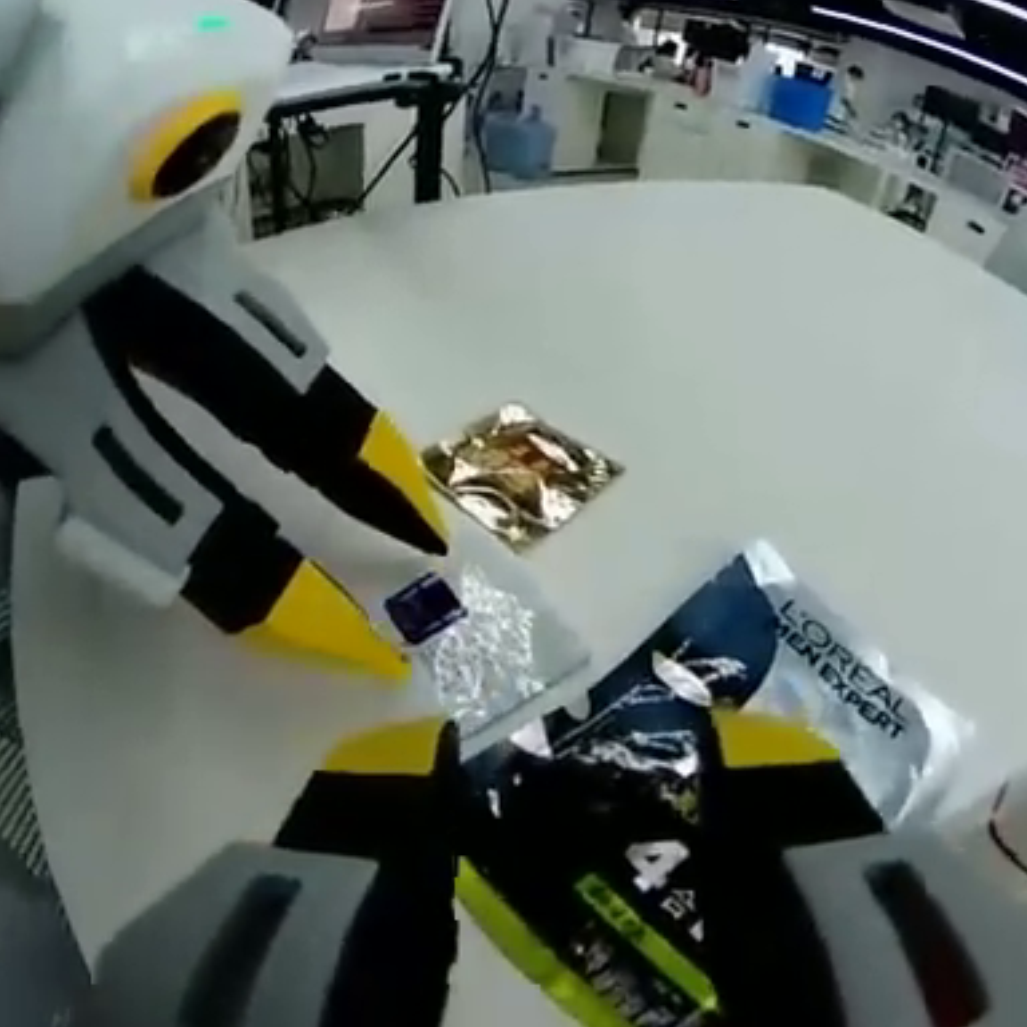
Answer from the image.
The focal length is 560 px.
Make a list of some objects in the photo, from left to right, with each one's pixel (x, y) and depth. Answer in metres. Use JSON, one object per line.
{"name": "gold foil packet", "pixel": [514, 474], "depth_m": 0.228}
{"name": "computer monitor", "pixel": [731, 44], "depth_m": 3.091}
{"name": "blue plastic bin", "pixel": [801, 102], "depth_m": 2.105}
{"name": "computer monitor", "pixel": [940, 102], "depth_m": 3.402}

